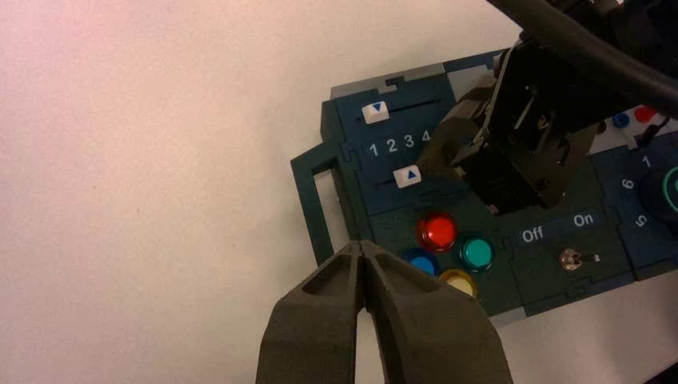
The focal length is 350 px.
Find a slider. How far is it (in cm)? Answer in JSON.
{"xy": [408, 176], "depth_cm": 27.4}
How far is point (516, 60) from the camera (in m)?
0.17
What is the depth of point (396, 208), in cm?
27.3
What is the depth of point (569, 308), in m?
0.36
